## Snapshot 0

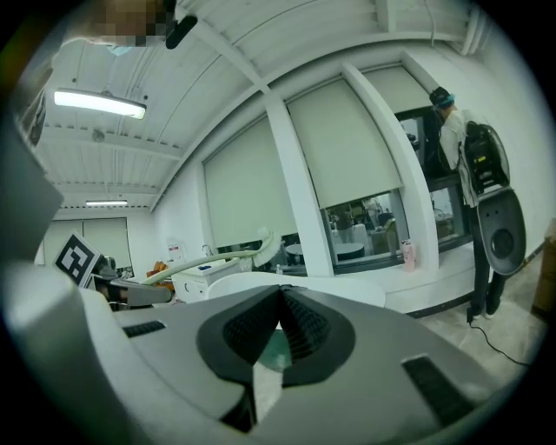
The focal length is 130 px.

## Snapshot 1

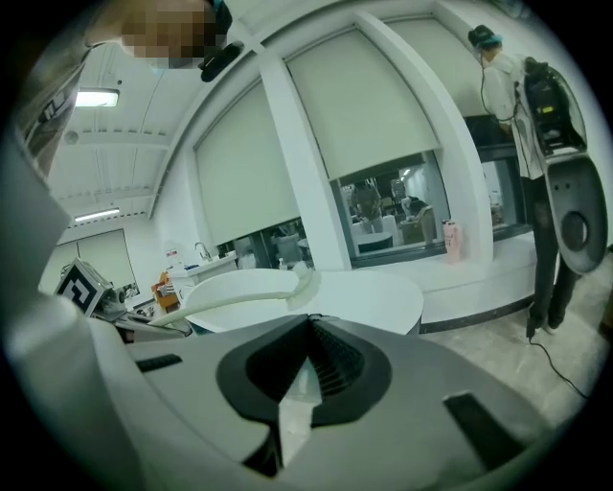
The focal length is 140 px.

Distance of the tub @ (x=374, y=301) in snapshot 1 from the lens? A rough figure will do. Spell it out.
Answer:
sixty-eight centimetres
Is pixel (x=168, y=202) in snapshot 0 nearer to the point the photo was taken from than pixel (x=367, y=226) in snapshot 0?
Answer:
no
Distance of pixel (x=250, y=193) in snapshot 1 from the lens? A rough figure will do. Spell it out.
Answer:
one hundred twenty-nine centimetres
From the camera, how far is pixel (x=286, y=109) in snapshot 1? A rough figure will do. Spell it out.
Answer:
eighty-two centimetres
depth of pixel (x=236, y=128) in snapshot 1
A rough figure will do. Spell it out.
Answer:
one hundred twenty-two centimetres
